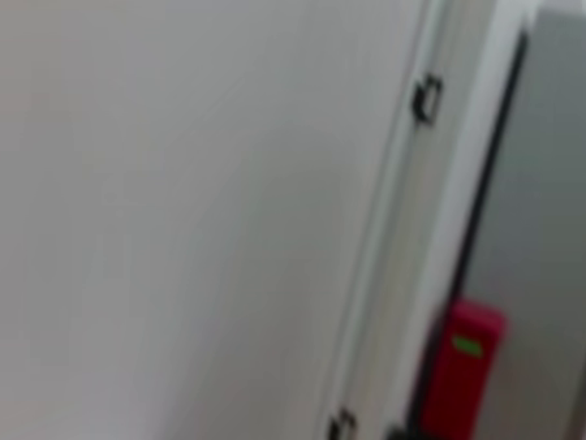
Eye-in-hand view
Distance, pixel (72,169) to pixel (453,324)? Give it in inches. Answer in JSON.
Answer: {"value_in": 103.5}
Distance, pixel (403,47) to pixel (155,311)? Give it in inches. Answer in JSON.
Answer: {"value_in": 29.1}
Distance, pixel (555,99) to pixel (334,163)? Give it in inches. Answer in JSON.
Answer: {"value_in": 81.7}
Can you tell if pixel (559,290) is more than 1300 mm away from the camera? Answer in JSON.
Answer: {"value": true}
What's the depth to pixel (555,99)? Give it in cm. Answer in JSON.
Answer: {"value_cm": 291.2}
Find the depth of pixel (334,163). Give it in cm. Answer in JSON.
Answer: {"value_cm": 106.3}
